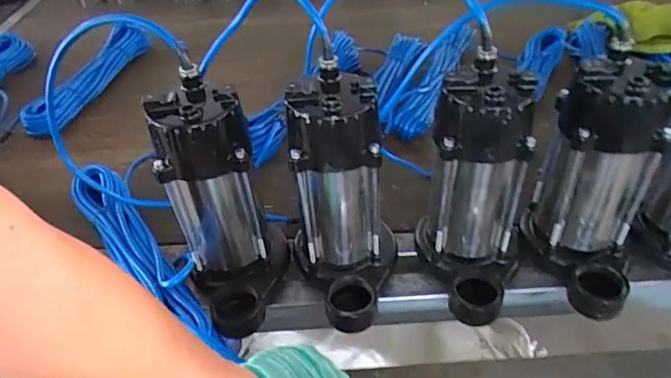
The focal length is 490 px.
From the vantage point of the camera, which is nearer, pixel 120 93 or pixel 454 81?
pixel 454 81

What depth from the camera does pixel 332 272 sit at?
563mm

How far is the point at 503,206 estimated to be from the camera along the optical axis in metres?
0.510

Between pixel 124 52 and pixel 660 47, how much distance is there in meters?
1.042

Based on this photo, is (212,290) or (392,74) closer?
(212,290)

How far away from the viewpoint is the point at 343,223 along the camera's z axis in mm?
534

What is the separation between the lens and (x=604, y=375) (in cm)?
48.5

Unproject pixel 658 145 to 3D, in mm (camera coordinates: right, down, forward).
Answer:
(305, -41, 462)

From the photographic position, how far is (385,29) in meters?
1.211

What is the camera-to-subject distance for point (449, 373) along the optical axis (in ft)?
1.641

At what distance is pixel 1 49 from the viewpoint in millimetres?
1002

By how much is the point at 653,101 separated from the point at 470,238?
8.62 inches

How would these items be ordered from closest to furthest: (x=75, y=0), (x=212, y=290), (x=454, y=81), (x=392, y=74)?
(x=454, y=81) → (x=212, y=290) → (x=392, y=74) → (x=75, y=0)

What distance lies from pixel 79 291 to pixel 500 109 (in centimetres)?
34.9

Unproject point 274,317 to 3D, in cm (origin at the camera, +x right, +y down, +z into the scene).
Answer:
(-7.2, 15.2, 58.0)

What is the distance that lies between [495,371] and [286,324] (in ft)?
0.791

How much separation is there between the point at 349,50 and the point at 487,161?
547 millimetres

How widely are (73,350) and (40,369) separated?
0.021 m

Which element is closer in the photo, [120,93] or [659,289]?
[659,289]

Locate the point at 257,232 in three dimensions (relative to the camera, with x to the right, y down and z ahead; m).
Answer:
(-0.088, 0.049, 0.552)

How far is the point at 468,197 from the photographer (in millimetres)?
509

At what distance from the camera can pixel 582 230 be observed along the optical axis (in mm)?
547

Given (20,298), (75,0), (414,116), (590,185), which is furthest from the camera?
(75,0)
